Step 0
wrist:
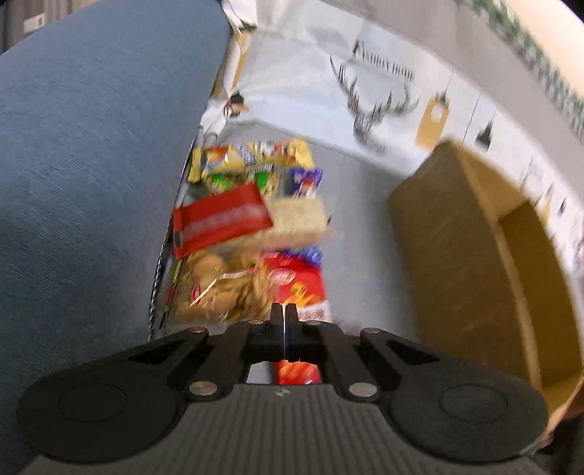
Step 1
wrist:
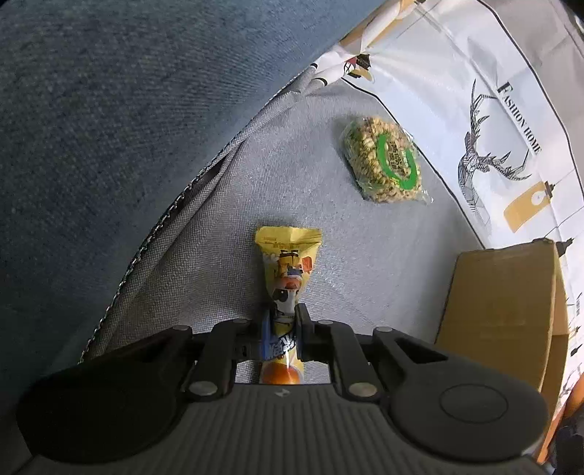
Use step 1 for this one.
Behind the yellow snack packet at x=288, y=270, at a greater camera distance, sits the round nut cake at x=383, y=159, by 6.0 centimeters.
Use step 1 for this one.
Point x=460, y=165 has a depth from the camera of 33.6 centimeters.
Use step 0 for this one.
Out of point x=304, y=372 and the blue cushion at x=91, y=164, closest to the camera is the blue cushion at x=91, y=164.
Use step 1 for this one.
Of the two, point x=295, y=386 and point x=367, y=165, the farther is point x=367, y=165.
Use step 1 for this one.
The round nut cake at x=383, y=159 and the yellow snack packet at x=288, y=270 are 12.9 centimeters apart.
